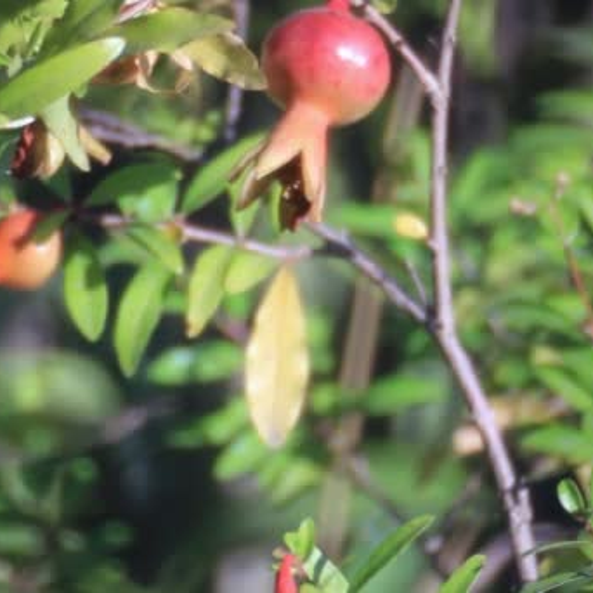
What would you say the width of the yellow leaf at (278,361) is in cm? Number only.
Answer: 1.6
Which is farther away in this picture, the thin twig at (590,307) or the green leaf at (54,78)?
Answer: thin twig
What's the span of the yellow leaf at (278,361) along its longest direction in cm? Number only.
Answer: 4.8
